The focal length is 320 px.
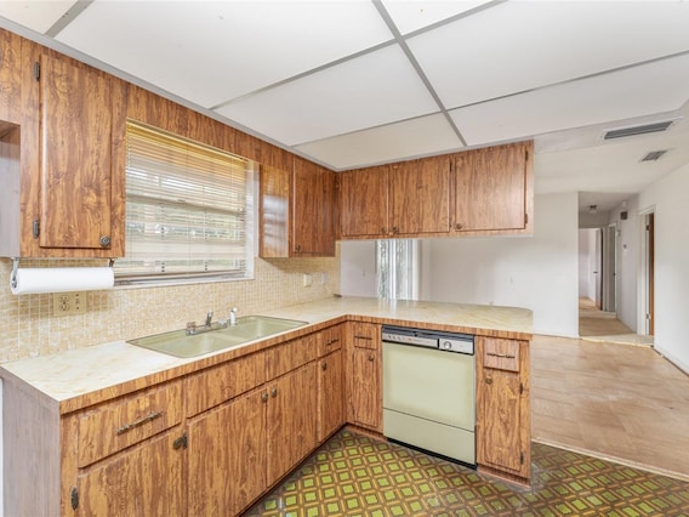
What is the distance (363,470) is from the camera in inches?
78.9

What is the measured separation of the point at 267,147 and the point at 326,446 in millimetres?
2184

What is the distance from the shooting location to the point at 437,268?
614 centimetres

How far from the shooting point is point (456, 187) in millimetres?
2454

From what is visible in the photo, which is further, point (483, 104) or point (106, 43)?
point (483, 104)

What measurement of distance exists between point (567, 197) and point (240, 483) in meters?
5.78

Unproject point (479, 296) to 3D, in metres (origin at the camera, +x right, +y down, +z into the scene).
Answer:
(2.51, 0.71, 5.71)

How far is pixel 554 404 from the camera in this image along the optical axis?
2.78 meters

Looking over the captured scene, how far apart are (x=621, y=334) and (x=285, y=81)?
6.52 m

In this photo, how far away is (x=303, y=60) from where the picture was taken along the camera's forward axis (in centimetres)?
135

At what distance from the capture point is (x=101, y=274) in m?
1.44

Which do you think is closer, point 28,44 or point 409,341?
point 28,44

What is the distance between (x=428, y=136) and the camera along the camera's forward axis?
2138 mm

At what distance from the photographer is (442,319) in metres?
2.13

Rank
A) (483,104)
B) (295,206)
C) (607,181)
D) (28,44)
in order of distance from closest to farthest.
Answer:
(28,44)
(483,104)
(295,206)
(607,181)

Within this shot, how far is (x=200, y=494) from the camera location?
1421 mm

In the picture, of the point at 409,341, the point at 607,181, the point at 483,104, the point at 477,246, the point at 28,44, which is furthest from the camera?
the point at 477,246

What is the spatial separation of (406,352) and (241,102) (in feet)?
6.04

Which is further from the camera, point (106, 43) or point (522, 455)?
point (522, 455)

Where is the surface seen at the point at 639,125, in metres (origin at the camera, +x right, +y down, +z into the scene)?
(1.82, -0.82, 1.85)

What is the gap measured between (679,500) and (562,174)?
349 cm

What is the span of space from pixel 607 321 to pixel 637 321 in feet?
4.30

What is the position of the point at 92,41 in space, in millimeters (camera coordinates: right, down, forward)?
(-963, -833, 1270)
